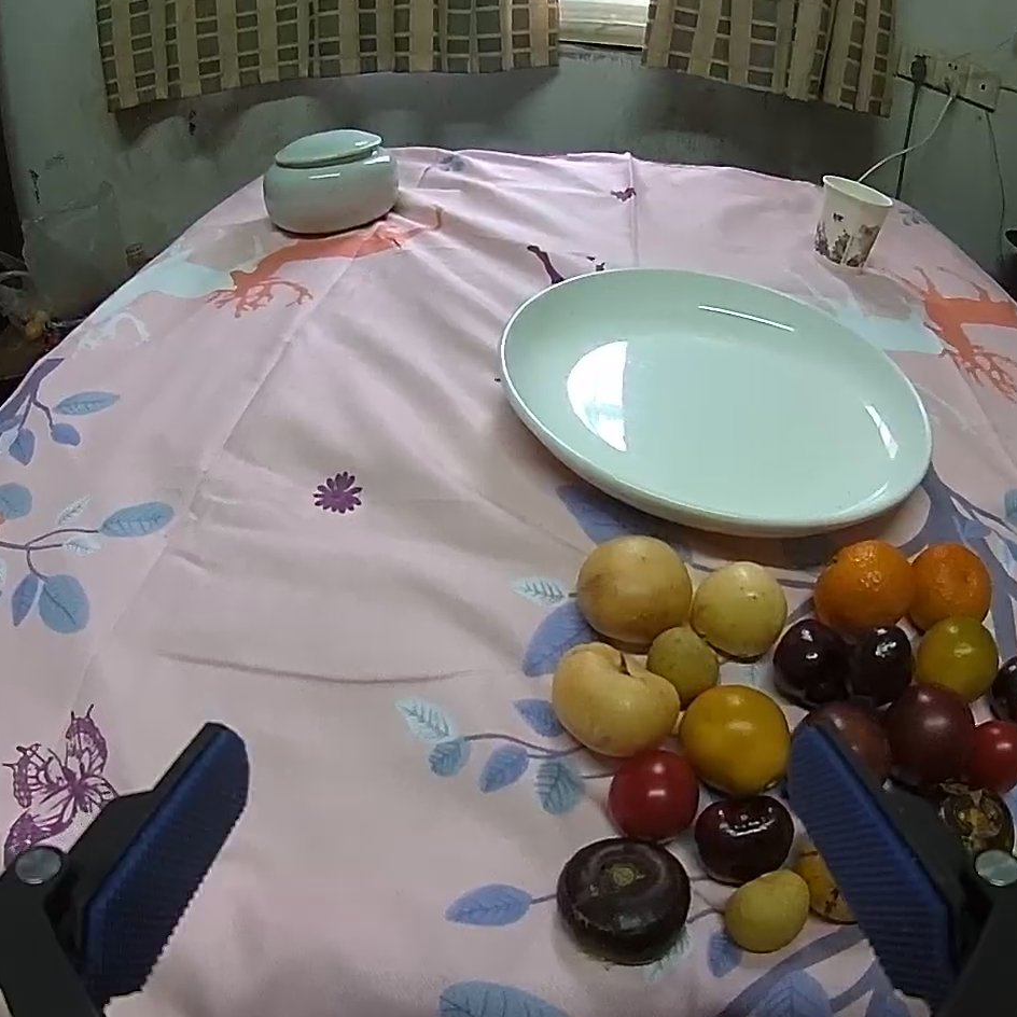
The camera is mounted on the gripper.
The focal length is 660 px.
1. If you edit the photo so the pale ceramic jar seen at <332, 181> and the paper cup seen at <852, 210> trade places, would the pale ceramic jar seen at <332, 181> then be on the right or left of the paper cup seen at <852, 210>?
right
2. Assuming x increases rightward, does the white oval plate seen at <721, 405> have a larger x-coordinate than the image's centre pixel?
yes
3. To move the pale ceramic jar seen at <332, 181> toward the middle of the image, do I slide it right or left?
right
4. If a scanner read this picture from top to bottom, which of the paper cup seen at <852, 210> or the small brown round fruit seen at <631, 589> would get scanned first?
the paper cup
5. Pushed sideways the long way to the frame's border, which border does the white oval plate seen at <721, 405> hit, right or left?
left
6. An arrow in the image starts at the small brown round fruit seen at <631, 589> and ends at the paper cup seen at <852, 210>. Ignoring vertical movement, which way does it point, left or right?
right
